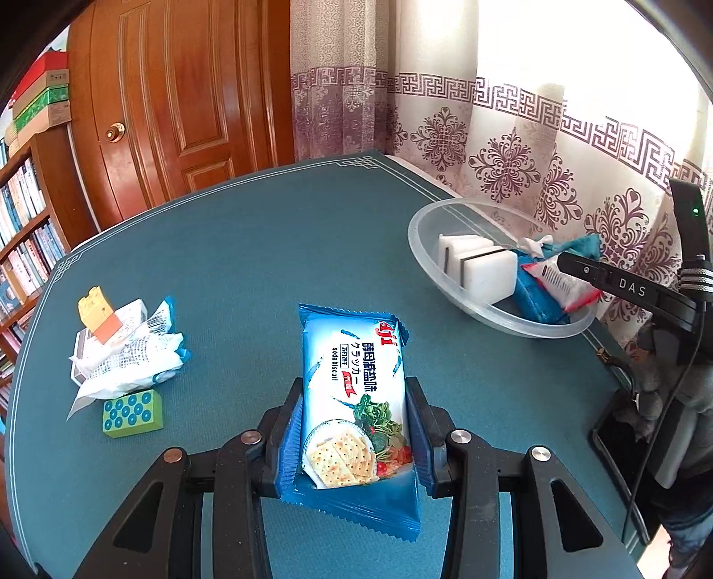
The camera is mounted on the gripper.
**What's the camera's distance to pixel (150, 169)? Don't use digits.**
Sixty-five centimetres

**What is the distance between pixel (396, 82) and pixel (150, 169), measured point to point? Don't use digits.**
Eighty-four centimetres

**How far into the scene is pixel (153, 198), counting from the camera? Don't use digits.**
Seventy-three centimetres

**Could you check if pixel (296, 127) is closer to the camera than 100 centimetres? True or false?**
True

